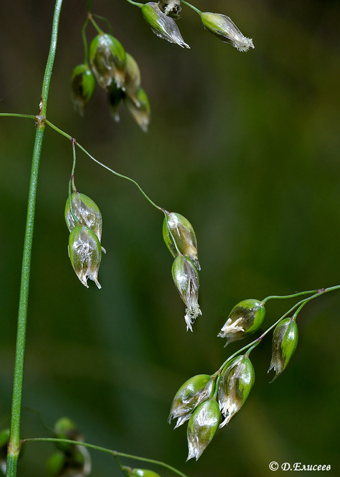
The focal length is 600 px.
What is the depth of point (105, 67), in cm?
4.1
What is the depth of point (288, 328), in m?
0.04
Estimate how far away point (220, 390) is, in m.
0.04
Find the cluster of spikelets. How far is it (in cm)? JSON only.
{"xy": [230, 377], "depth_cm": 4.0}
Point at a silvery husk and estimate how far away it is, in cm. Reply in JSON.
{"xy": [187, 287], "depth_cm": 4.0}
